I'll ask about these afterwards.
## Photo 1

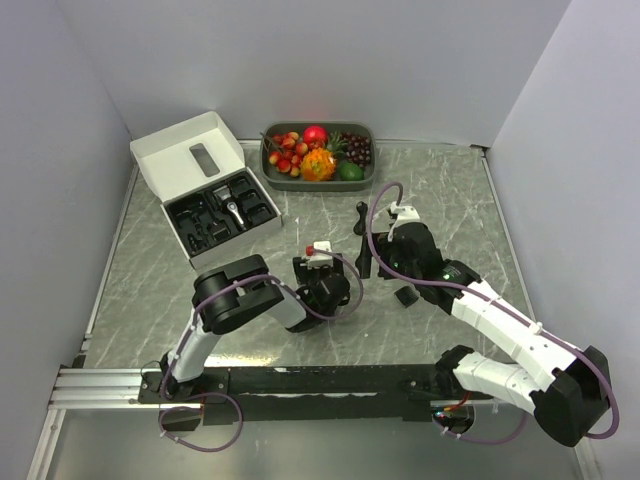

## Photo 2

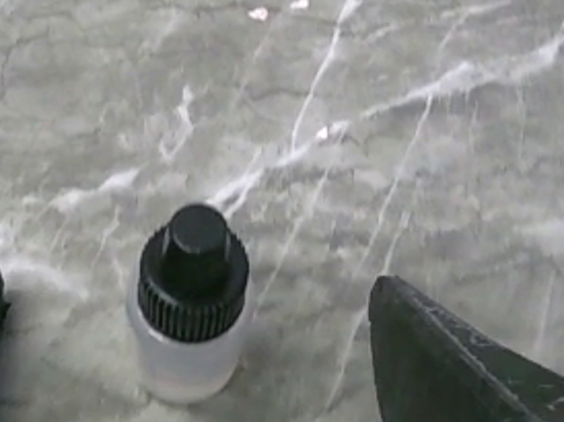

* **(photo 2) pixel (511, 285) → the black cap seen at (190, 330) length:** 8.0 centimeters.
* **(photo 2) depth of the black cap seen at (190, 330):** 11.6 centimeters.
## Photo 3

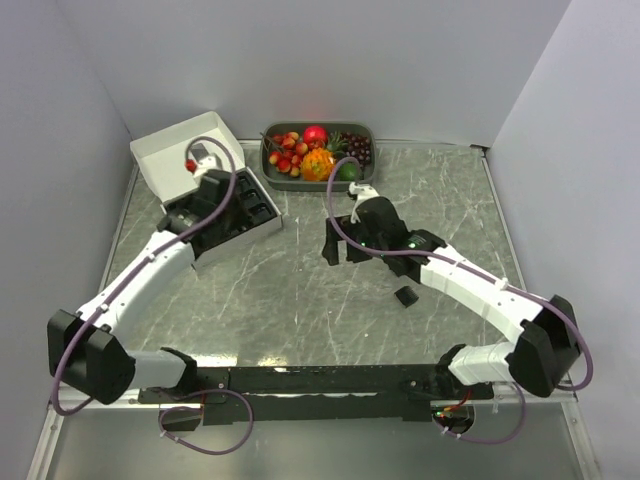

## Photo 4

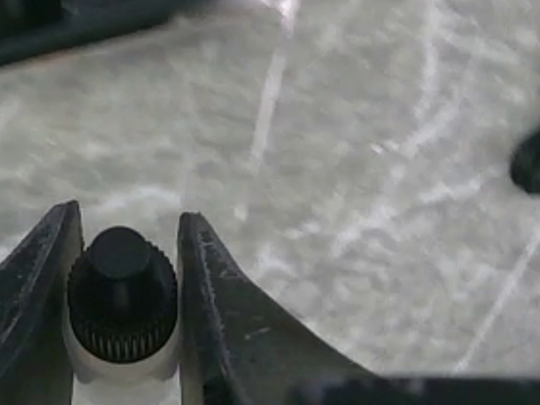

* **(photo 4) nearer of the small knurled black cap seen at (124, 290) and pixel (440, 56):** The small knurled black cap seen at (124, 290).
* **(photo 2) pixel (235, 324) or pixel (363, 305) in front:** Pixel (235, 324).
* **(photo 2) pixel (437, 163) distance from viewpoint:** 18.0 centimeters.
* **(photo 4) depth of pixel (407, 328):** 43.3 centimeters.
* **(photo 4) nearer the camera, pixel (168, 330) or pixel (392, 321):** Pixel (168, 330).
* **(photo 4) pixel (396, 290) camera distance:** 42.7 centimeters.
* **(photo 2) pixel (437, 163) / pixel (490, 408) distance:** 9.8 centimeters.
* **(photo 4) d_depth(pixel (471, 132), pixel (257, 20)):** 7.2 centimeters.
